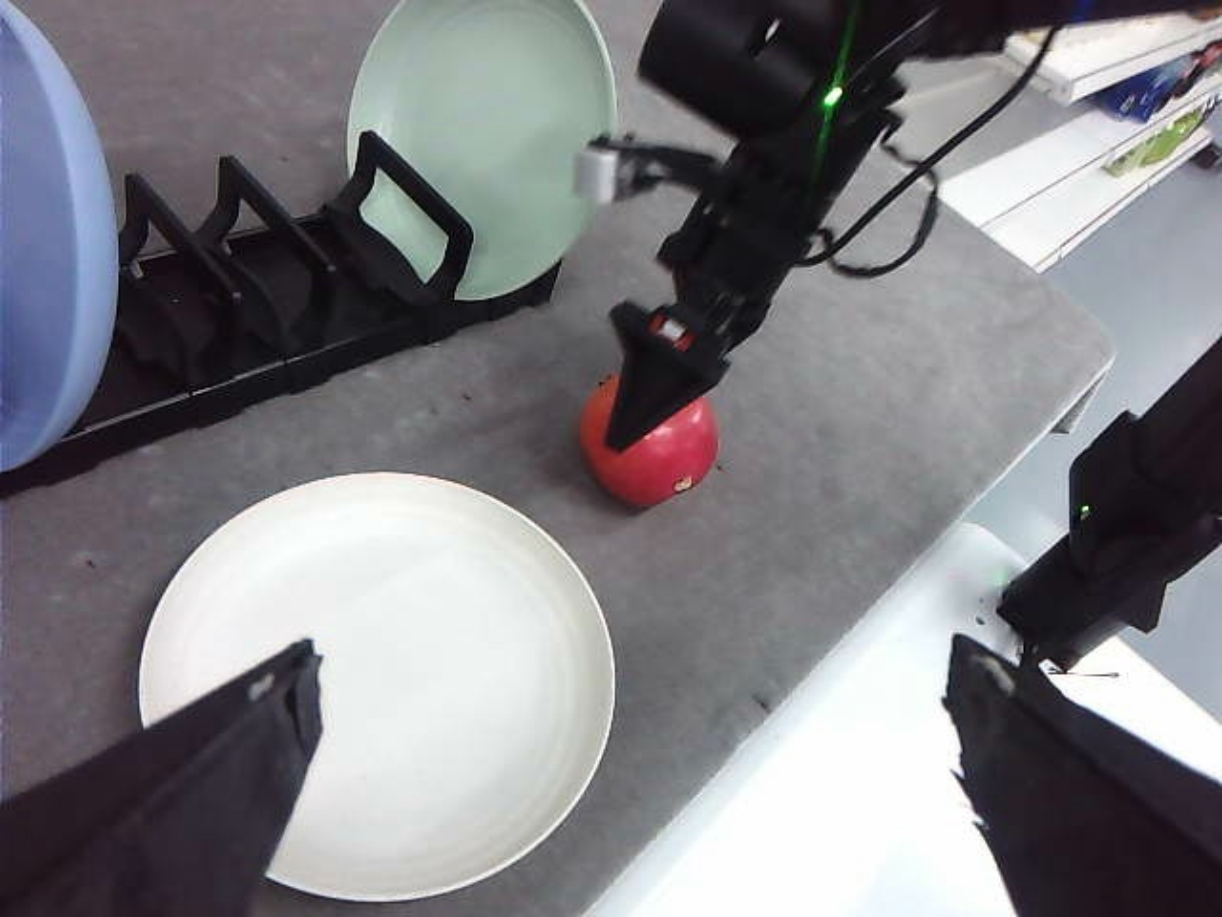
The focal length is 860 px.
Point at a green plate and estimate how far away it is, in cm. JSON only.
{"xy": [485, 90], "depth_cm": 55.9}
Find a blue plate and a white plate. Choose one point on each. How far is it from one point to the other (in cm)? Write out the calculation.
Blue plate: at (41, 295), depth ≈ 38.3 cm
White plate: at (451, 619), depth ≈ 43.7 cm
Offset in the image plane ≈ 22.8 cm
Depth offset = 43.7 - 38.3 = 5.4 cm
Straight-line distance = √(offset in the image plane² + depth offset²) = √(22.8² + 5.4²) = 23.4 cm
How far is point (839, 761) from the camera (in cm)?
46.3
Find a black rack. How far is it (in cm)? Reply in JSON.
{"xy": [235, 319], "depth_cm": 43.8}
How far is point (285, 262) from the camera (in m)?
0.539
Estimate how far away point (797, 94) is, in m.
0.349
